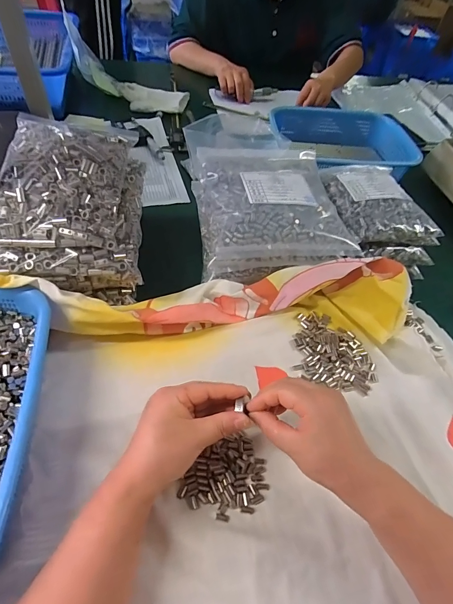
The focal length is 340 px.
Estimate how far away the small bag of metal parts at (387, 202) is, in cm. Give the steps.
Edge pixels: (320, 171), (438, 243)
Actual size: about 21.2 cm
Apparent size = sqrt((438 - 320)^2 + (243 - 171)^2) = 138 px
Depth = focal length * actual size / apparent size = 340 * 21.2 / 138 = 52.2 cm
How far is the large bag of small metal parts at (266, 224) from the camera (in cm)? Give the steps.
Edge pixels: (201, 244), (358, 244)
Actual size: about 23.6 cm
Apparent size = 358 - 201 = 157 px
Depth = focal length * actual size / apparent size = 340 * 23.6 / 157 = 51.1 cm
